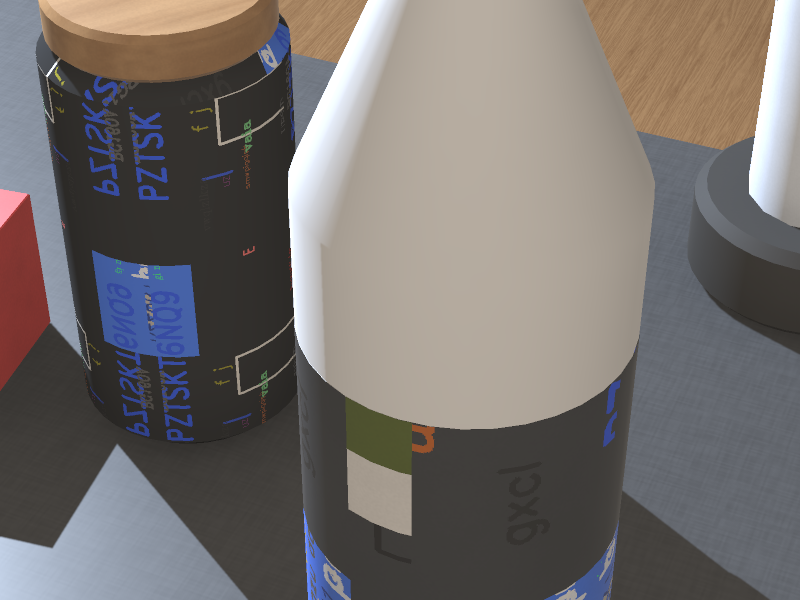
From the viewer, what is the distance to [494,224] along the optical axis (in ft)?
1.040

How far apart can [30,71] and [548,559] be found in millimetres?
454

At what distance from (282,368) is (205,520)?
0.186 feet

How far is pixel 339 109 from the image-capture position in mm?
328

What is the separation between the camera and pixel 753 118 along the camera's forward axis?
2.076 meters

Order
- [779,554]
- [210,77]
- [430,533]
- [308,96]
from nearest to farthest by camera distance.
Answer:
[430,533] < [210,77] < [779,554] < [308,96]

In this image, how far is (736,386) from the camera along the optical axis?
581 mm

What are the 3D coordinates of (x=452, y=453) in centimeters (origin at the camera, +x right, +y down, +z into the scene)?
(1.1, 3.2, 34.7)

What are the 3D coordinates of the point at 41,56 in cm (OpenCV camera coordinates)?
(-10.4, -7.1, 49.1)

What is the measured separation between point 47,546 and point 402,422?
21.5 centimetres

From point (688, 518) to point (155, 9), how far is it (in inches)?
8.92

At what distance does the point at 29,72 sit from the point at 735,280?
1.094 ft

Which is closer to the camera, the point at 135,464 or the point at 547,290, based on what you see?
the point at 547,290

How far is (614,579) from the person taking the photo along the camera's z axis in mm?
511

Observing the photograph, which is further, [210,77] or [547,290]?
[210,77]

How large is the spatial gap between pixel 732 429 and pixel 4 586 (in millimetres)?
241

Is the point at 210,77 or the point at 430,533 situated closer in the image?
the point at 430,533

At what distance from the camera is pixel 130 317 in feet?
1.709

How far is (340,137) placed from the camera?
327 mm

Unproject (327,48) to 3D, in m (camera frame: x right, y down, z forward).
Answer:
(-0.095, -0.330, 2.213)

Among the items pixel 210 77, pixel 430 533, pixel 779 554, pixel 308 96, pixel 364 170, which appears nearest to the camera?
pixel 364 170

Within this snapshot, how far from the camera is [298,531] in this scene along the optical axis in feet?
1.728

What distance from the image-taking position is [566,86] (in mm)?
316
